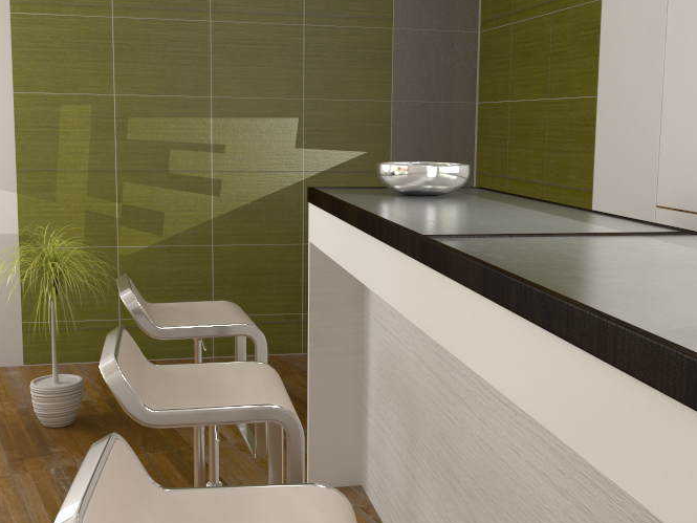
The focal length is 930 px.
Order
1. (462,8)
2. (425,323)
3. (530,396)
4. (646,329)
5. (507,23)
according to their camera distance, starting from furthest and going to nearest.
(462,8) → (507,23) → (425,323) → (530,396) → (646,329)

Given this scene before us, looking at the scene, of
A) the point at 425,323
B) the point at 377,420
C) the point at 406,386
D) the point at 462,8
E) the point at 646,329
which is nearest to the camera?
the point at 646,329

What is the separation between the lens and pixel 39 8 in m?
4.98

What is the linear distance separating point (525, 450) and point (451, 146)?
149 inches

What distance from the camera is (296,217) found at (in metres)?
5.42

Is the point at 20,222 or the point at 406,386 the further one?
the point at 20,222

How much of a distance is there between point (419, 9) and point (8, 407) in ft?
10.2

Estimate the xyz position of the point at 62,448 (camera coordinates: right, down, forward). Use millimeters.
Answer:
(-1195, 780, 3941)

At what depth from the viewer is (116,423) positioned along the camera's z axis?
14.0ft

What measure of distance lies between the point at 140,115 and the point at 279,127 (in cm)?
77

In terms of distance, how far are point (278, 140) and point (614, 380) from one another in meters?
4.37

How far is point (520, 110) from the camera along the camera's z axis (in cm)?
489

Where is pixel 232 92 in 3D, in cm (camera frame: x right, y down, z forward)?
(-65, -95, 525)

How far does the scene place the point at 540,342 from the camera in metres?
1.33

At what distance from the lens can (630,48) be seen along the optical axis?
3731mm

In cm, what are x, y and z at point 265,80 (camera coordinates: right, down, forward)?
(-47, -103, 527)

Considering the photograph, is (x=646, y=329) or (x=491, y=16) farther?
(x=491, y=16)

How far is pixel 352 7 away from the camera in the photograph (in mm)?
5309

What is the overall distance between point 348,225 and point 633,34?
1747mm

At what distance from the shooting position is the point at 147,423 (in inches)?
79.9

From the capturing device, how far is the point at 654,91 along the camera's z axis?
3553 millimetres

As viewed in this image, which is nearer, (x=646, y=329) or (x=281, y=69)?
(x=646, y=329)

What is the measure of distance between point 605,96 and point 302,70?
1960 millimetres
